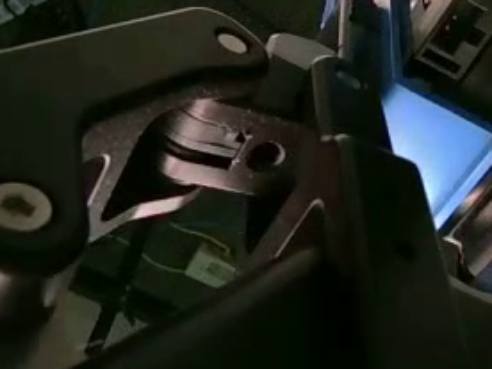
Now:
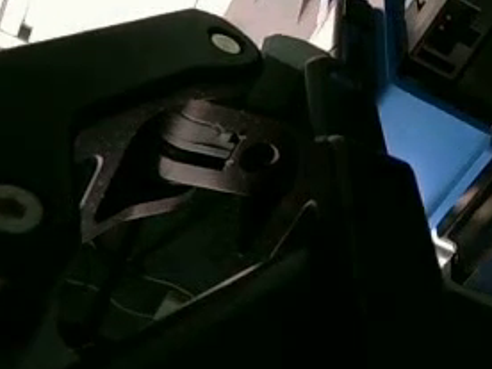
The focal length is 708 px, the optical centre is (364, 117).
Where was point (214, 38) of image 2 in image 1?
on the gripper
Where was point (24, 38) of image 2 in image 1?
out of view
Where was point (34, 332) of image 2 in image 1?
on the gripper
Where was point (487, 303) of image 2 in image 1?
on the gripper
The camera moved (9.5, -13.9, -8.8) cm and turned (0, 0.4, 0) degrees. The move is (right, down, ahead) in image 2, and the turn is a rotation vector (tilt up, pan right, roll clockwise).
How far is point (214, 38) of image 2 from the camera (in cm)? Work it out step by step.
Match in image 1: it moves with the camera, so can't triangulate
Depth by eye ≈ 10.9 cm
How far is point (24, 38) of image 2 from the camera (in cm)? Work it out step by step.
Match in image 1: out of view, so can't triangulate
Depth by eye ≈ 51.3 cm
